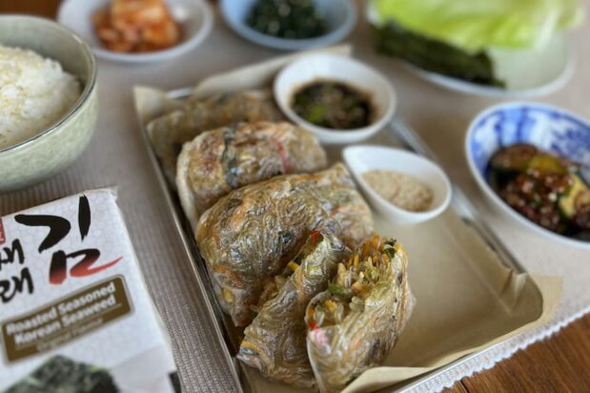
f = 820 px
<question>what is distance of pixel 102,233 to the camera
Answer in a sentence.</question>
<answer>That's 0.40 metres.</answer>
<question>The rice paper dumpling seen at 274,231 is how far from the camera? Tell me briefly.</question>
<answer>Maybe 0.43 metres.</answer>
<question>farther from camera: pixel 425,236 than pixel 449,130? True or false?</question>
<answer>False.</answer>
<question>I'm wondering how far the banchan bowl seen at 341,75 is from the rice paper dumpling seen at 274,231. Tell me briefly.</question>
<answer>Best guess: 0.19 metres.</answer>
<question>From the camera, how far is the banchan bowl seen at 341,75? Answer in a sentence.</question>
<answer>The depth is 0.59 metres.</answer>
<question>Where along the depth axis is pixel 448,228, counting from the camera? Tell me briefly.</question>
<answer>0.50 metres, roughly.</answer>
